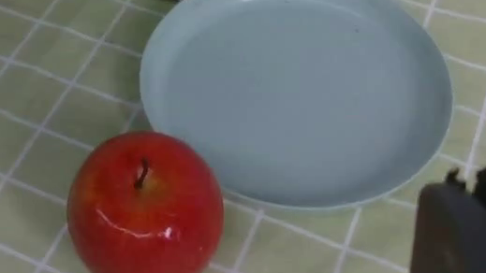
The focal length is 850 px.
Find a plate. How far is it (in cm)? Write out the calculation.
Position in the image: (296, 82)
Opposite edges: (141, 68), (452, 111)
Size in pixels = √((452 - 141)² + (111 - 68)²) = 314 px
True size ≈ 18.8 cm
Distance from the camera = focal length × true size / size in pixels = 850 × 18.8 / 314 = 50.9 cm
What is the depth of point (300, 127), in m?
0.515
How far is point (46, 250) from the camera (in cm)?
47.4
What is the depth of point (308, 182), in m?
0.488
